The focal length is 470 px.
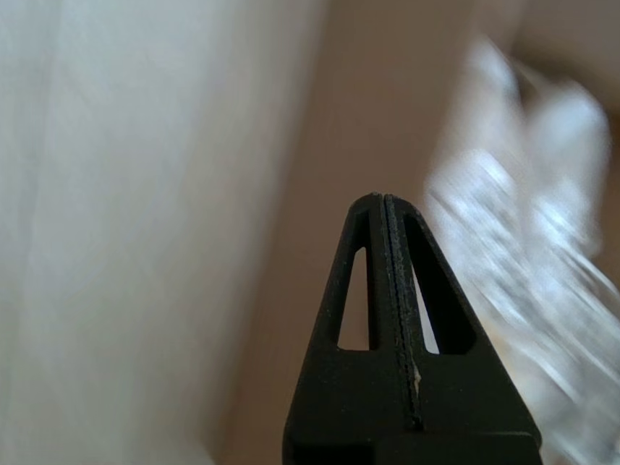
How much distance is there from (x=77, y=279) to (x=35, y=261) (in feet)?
0.063

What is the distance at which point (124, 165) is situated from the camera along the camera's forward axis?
0.219m

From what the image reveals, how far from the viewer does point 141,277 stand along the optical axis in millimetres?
240

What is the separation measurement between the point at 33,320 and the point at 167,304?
0.059m

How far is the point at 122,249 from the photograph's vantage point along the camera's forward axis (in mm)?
231

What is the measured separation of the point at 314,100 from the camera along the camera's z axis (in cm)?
24.7

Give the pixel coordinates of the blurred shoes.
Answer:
(529, 218)

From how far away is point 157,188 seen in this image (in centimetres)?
23.0

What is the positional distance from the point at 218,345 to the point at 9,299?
10.5 centimetres

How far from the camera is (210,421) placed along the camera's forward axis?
0.939 ft

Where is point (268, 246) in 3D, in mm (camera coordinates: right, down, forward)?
(-24, 8, 267)

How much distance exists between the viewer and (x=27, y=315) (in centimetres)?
22.0

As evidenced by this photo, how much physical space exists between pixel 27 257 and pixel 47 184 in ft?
0.112

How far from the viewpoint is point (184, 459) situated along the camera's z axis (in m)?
0.287

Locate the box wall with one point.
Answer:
(341,108)

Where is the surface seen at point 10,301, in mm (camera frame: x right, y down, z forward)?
(-133, 30, 215)
